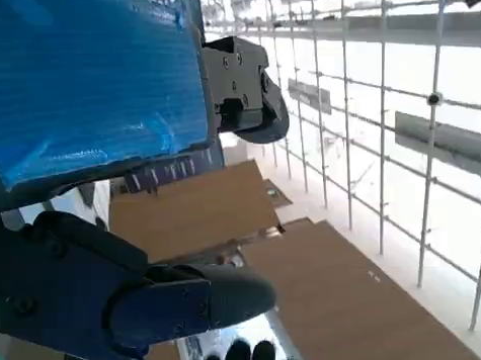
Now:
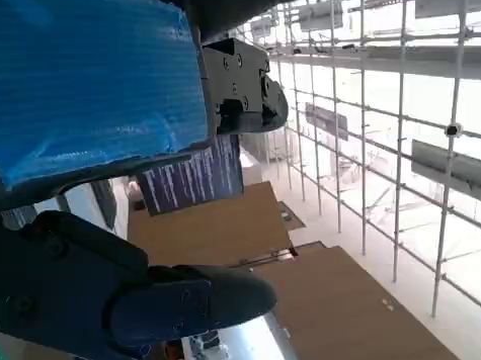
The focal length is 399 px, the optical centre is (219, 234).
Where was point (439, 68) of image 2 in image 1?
[420, 36]
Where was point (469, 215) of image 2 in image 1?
[452, 185]
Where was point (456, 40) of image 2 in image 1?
[436, 7]
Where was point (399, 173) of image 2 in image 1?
[383, 145]
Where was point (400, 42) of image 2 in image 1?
[381, 11]
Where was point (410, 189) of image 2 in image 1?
[394, 161]
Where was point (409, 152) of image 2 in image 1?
[392, 124]
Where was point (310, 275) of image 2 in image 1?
[297, 251]
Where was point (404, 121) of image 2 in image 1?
[386, 93]
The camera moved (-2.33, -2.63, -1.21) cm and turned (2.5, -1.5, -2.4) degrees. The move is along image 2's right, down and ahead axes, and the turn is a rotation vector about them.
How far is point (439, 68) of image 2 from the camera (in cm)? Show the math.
Match in image 1: (420, 36)
Lens distortion: small
With the camera's turn undone = (420, 36) rotated by (-2.5, 1.5, 2.4) degrees = (437, 63)
Disparity in y = 63 - 68 = -5 px, too small to triangulate
Estimated depth ≈ 279.5 cm
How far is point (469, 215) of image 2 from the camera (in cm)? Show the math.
Match in image 1: (452, 185)
Lens distortion: small
With the camera's turn undone = (452, 185) rotated by (-2.5, 1.5, 2.4) degrees = (467, 212)
Disparity in y = 212 - 215 = -3 px, too small to triangulate
Estimated depth ≈ 296.0 cm
